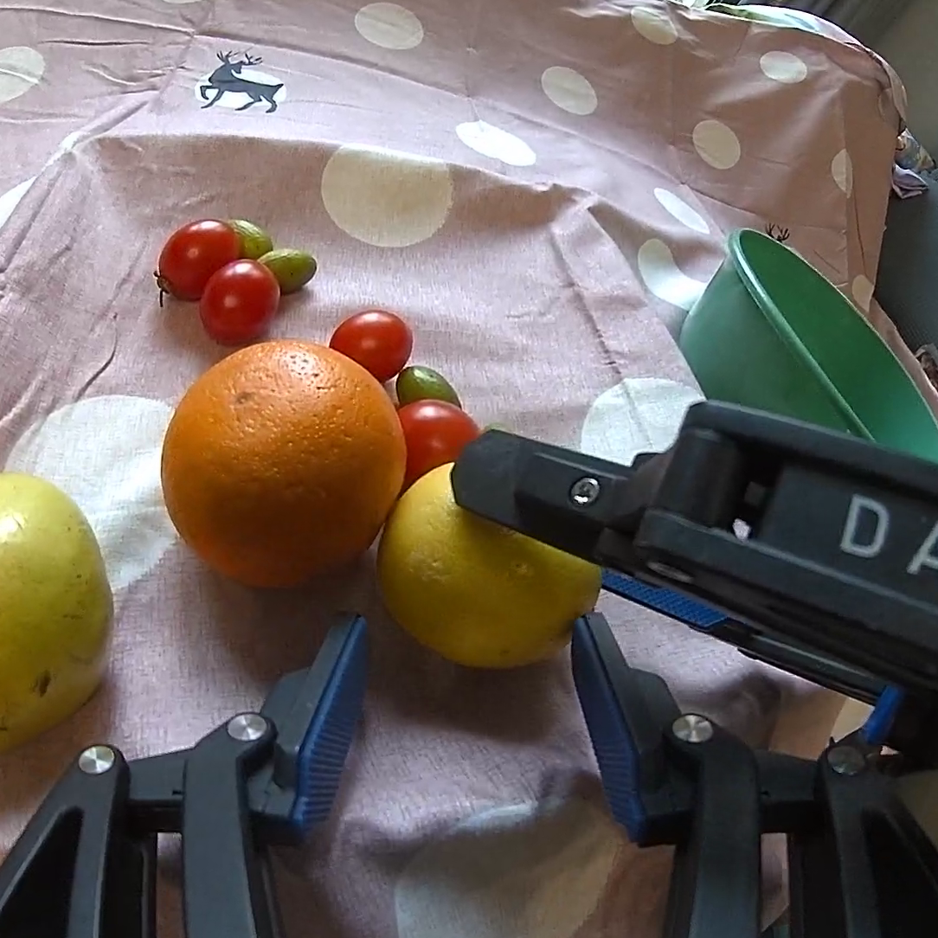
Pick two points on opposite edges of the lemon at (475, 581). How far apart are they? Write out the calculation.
Actual size ~ 4.9 cm
Edges: (389, 521), (564, 645)
Size in pixels = sqrt((564 - 389)**2 + (645 - 521)**2) = 214 px
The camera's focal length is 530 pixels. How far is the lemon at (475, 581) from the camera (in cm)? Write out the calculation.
Depth = focal length * actual size / size in pixels = 530 * 4.9 / 214 = 12.1 cm
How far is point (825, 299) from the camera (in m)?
0.284
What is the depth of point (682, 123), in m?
0.479
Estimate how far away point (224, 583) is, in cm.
13.2
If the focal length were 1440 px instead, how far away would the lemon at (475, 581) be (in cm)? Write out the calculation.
Depth = focal length * actual size / size in pixels = 1440 * 4.9 / 214 = 33.0 cm
